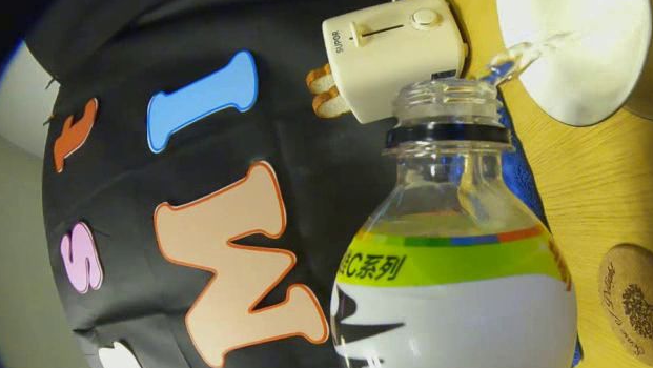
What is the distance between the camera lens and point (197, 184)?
2.102 ft

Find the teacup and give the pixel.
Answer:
(575,18)

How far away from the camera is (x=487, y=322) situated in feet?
0.186

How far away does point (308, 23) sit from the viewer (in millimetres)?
638

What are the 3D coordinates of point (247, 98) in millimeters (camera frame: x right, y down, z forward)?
(-170, -192, 653)

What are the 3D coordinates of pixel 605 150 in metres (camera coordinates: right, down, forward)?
(0.156, -0.029, 0.146)

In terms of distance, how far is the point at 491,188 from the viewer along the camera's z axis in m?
0.078

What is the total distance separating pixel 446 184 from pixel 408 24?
0.319 meters

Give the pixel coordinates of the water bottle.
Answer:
(456,340)

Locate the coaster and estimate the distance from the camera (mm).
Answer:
(645,305), 118 mm

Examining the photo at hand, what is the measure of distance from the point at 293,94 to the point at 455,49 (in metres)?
0.367

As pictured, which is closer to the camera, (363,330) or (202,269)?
(363,330)

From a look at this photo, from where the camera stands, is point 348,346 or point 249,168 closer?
point 348,346

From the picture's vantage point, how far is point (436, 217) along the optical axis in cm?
7.4

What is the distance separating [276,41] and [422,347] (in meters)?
0.712

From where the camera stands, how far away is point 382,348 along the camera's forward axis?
0.214 feet

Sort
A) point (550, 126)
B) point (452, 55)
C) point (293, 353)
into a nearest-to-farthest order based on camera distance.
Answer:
point (550, 126), point (452, 55), point (293, 353)

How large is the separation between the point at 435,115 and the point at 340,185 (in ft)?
1.639

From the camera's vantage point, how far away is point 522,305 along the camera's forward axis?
5.7 cm

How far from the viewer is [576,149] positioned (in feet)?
0.583
